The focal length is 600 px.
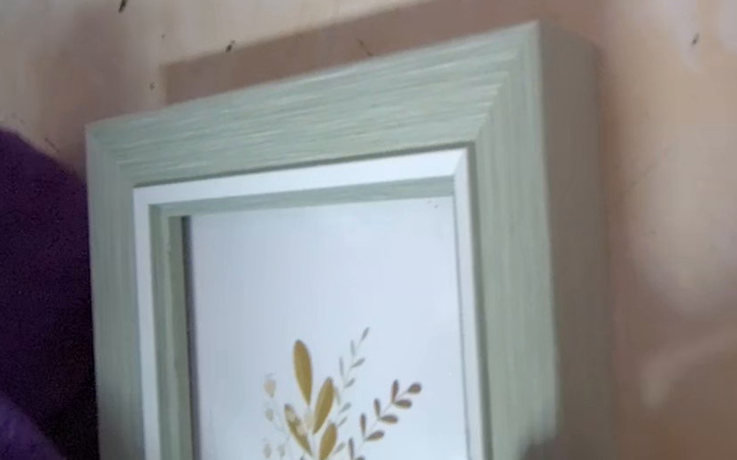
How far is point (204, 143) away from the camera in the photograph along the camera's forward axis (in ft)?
0.508

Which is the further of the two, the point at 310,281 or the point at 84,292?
the point at 84,292

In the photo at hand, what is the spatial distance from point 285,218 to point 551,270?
0.077 meters

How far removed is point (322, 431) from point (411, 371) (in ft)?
0.104

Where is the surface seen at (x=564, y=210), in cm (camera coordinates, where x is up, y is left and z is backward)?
(0.3, -3.2, -9.3)

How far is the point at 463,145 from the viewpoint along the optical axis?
103 mm

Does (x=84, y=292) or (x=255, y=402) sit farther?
(x=84, y=292)

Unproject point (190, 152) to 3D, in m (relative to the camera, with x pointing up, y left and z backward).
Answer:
(0.018, 0.039, -0.159)

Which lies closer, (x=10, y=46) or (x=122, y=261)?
(x=122, y=261)

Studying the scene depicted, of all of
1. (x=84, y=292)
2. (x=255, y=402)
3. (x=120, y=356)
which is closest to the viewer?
(x=255, y=402)

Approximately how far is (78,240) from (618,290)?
0.176 m

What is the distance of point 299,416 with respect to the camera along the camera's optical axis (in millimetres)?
154

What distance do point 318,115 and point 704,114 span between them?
75mm

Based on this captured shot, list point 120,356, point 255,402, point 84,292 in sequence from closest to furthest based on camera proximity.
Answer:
point 255,402
point 120,356
point 84,292

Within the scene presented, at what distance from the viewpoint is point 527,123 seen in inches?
3.65

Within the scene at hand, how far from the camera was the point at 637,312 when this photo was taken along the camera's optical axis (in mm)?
96

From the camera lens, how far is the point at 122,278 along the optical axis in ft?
0.612

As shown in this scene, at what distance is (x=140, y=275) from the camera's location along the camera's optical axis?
0.181m

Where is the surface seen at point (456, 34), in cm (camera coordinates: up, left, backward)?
(3.8, -1.9, -12.4)

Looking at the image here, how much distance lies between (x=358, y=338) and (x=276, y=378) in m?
0.031

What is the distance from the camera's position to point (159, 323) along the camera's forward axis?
17.9 cm

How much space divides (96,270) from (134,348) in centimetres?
2.5

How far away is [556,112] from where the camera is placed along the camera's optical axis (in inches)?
3.65
